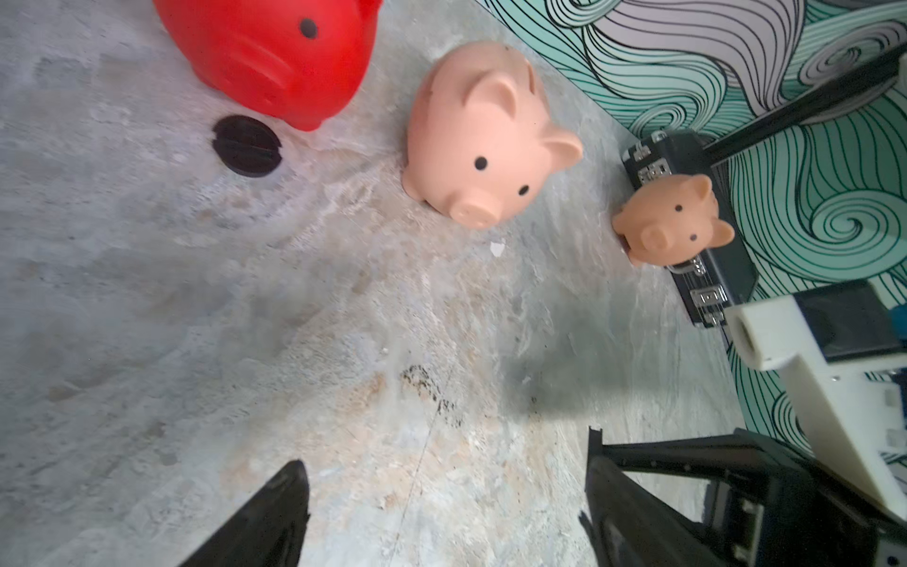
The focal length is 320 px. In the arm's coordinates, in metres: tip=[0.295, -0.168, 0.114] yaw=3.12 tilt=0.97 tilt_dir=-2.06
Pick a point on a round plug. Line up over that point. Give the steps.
Round plug: at (247, 144)
Going straight down, the gripper lands at: (339, 445)
Offset right in the picture ~ -0.075 m
Offset up in the picture ~ 0.157 m
Picture right, in the arm's axes = (cos(yaw), sin(yaw)) = (cos(3.12), sin(3.12)) = (-1.000, 0.022)
Picture up, in the arm's axes = (-sin(yaw), cos(yaw)) = (-0.022, -1.000)
Move = offset right * picture right + offset up * picture up = -0.075 * (-1.000, 0.022) + 0.157 * (-0.022, -1.000) = (0.072, -0.159) m
Goal = tip + move = (0.295, -0.168) + (0.072, -0.159) = (0.367, -0.327) m
Length of the move = sqrt(0.072**2 + (-0.159)**2) = 0.175 m
Lined up before the move (within 0.02 m)? 0.175 >= 0.02, so no
